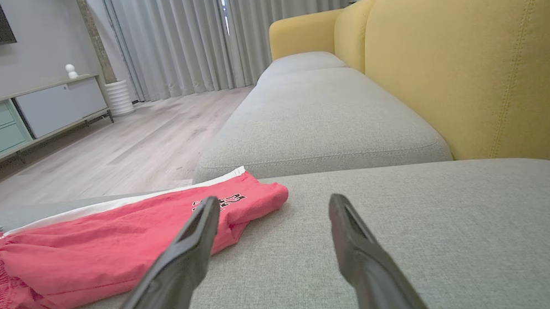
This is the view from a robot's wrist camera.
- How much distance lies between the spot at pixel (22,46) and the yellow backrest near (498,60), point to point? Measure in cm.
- 321.7 cm
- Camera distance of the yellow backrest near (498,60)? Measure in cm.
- 45.7 cm
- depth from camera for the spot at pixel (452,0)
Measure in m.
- 0.589 m
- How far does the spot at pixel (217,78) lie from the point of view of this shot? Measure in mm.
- 3622 mm
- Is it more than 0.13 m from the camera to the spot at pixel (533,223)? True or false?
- True
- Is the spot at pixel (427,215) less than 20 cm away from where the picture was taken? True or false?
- False
